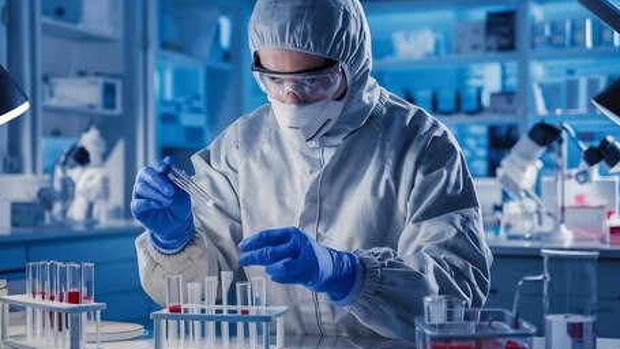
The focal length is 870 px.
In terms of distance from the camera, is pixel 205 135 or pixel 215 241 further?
pixel 205 135

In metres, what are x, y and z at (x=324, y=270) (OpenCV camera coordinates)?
(0.03, 0.16, 1.47)

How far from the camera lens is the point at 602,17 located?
4.30 feet

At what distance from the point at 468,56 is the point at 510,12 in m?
0.36

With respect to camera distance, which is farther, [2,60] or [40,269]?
[2,60]

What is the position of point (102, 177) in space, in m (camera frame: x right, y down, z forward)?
(-1.01, 0.02, 4.23)

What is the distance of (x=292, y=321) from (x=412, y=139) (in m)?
0.49

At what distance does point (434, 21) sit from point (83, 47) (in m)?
2.44

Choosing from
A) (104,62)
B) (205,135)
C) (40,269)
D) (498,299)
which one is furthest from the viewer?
(205,135)

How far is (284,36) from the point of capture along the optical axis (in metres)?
1.85

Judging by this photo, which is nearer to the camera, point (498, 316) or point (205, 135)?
point (498, 316)

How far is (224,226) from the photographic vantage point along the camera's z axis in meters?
2.03

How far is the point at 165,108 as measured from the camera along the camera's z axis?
4.97m

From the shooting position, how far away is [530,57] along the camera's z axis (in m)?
5.15

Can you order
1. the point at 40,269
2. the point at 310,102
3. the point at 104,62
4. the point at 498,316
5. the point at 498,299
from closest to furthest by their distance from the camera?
1. the point at 498,316
2. the point at 40,269
3. the point at 310,102
4. the point at 498,299
5. the point at 104,62

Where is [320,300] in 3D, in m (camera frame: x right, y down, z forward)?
(0.02, 0.27, 1.88)

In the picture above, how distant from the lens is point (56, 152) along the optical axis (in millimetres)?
4568

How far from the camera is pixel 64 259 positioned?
11.4 feet

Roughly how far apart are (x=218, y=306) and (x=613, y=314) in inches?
95.0

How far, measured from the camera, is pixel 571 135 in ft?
12.7

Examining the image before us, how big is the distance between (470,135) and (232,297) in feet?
13.6

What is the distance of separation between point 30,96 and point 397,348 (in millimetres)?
2784

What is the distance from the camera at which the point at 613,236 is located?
12.0 ft
